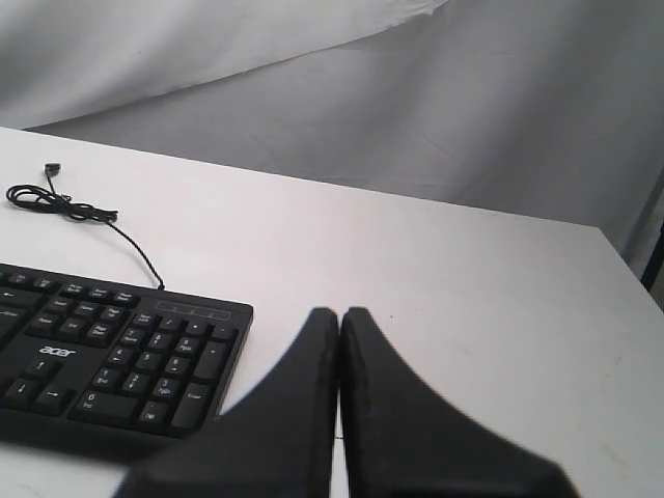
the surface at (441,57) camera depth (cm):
85
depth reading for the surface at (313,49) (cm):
87
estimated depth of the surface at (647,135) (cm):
86
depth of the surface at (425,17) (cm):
83
